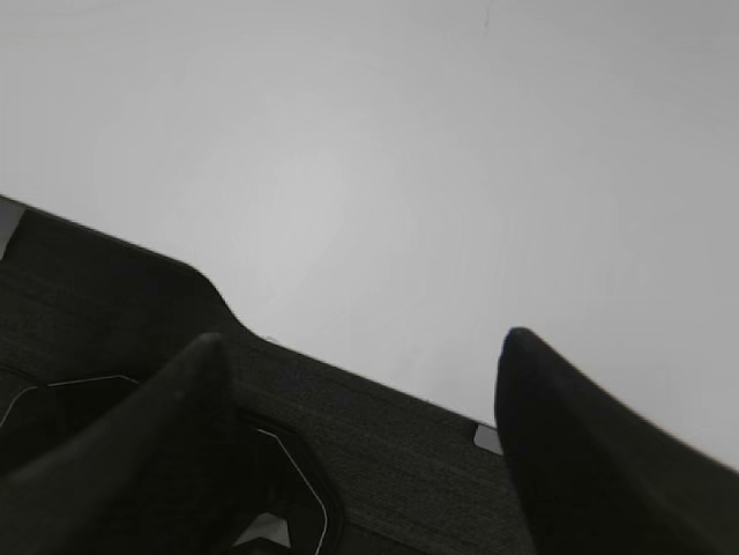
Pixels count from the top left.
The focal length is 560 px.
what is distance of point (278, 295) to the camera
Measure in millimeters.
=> 311 millimeters
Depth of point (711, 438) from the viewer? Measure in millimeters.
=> 287 millimeters
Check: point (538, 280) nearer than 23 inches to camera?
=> yes
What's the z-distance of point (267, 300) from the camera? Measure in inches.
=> 12.2 inches
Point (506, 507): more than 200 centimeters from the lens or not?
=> no
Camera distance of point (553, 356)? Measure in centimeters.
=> 10.5 centimeters
